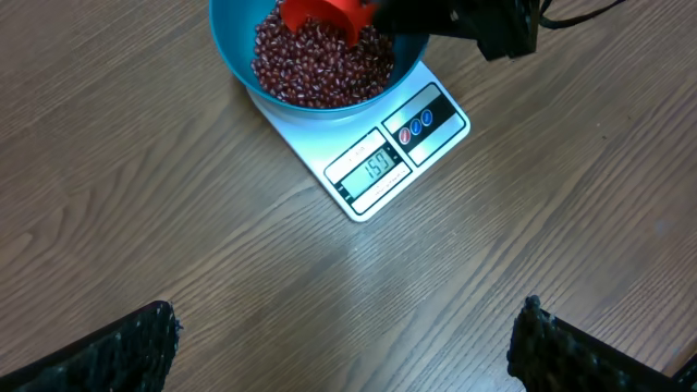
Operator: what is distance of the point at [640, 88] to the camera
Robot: Roughly 14.9in
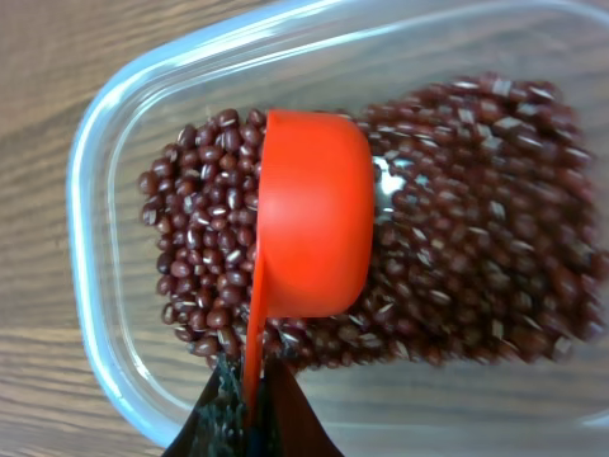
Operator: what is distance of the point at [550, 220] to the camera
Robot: Roughly 4.9in
